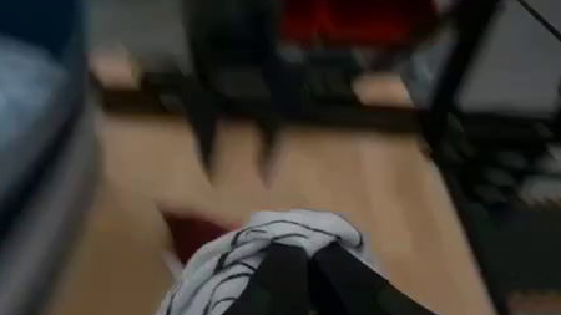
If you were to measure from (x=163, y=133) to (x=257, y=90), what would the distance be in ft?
1.063

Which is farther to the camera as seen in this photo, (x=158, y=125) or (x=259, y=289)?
(x=158, y=125)

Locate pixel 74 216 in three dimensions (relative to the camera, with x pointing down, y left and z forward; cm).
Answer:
(6.4, 22.7, 43.4)

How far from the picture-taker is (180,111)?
0.641m

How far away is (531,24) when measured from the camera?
2.795 metres

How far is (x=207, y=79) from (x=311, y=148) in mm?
306

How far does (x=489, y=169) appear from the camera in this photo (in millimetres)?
679

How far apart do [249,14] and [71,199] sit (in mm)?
276

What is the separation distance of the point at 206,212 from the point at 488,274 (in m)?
0.343

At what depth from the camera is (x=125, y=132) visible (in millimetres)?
596

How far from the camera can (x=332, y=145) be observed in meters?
0.612

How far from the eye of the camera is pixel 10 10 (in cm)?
40.8

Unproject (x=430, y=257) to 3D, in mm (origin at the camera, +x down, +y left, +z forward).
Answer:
(120, -180, 479)

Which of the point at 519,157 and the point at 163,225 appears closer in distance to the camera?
the point at 163,225

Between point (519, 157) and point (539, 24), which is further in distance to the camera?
point (539, 24)

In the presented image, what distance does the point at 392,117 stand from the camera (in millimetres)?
649

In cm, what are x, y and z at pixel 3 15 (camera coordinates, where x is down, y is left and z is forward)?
(-14.5, 28.4, 41.2)

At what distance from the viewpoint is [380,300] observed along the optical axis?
66 mm

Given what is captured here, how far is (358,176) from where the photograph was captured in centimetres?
57.0

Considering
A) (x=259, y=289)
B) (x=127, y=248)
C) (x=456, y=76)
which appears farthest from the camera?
(x=456, y=76)

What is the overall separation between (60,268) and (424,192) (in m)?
0.460

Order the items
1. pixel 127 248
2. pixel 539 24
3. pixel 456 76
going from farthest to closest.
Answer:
pixel 539 24 > pixel 456 76 > pixel 127 248

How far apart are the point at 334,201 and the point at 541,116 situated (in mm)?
407
